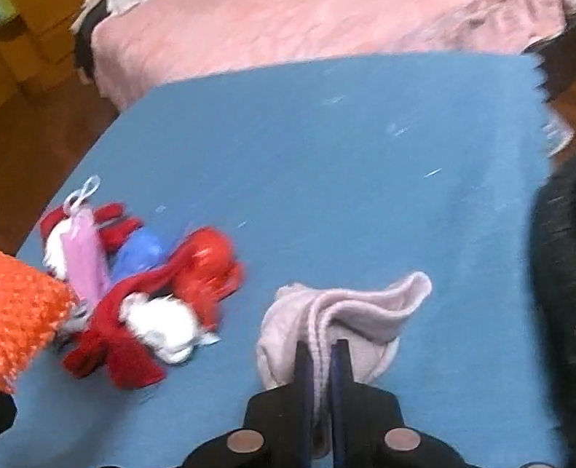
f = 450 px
From the viewpoint of this photo, the pale pink sock at (342, 318) is 13.4 centimetres away.
When the point at (306, 172) and the point at (298, 395) are compared by distance to the camera, the closer is the point at (298, 395).
The camera depth at the point at (119, 20) is 134.1 centimetres.
The point at (164, 362) lies at roughly 32.5 centimetres from the camera.
In camera coordinates, the point at (571, 121) has a depth of 103.5 centimetres.
Along the camera's viewing axis, the point at (175, 376) is 31.4 centimetres out.
